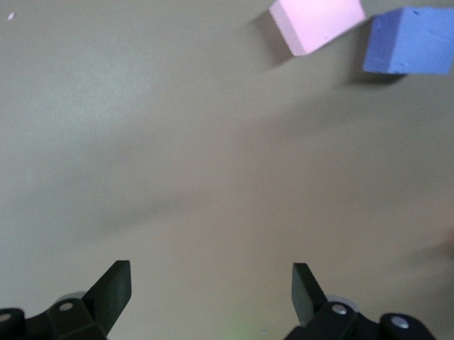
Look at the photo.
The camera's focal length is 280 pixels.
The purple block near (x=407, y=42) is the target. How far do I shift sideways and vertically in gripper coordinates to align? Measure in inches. right: 7.4 inches, up: 7.2 inches
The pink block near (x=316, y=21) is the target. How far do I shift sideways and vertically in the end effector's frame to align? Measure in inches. right: 3.7 inches, up: 7.9 inches
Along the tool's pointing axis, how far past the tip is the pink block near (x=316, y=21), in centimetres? about 11.9 centimetres
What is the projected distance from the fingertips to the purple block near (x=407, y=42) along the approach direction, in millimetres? about 126 millimetres
